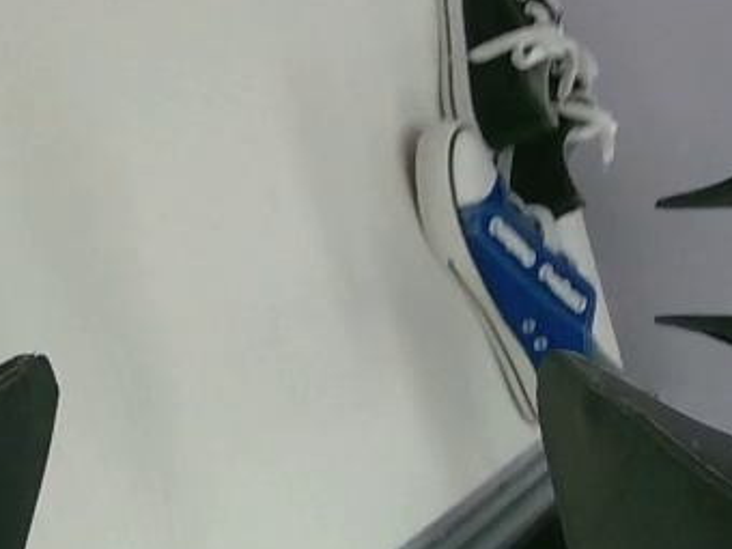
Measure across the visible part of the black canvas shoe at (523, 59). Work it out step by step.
True span ≈ 11.2 cm
Endpoints: (442, 105), (568, 35)
Apparent span = √((568 - 442)² + (105 - 35)²) = 144 px
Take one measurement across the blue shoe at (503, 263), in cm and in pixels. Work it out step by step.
True span ≈ 7.6 cm
Endpoints: (462, 286), (556, 234)
Apparent span = √((556 - 462)² + (286 - 234)²) = 107 px
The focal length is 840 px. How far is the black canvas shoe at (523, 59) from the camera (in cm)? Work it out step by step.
Depth = focal length · true span / apparent span = 840 · 11.2 / 144 = 65.3 cm
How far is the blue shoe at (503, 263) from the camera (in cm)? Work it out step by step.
Depth = focal length · true span / apparent span = 840 · 7.6 / 107 = 59.7 cm
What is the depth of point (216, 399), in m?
0.412
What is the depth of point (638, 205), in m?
0.861
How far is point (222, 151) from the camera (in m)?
0.453
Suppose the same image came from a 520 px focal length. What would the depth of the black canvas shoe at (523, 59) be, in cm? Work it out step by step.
Depth = focal length · true span / apparent span = 520 · 11.2 / 144 = 40.4 cm
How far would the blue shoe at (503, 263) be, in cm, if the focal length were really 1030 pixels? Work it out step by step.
Depth = focal length · true span / apparent span = 1030 · 7.6 / 107 = 73.2 cm
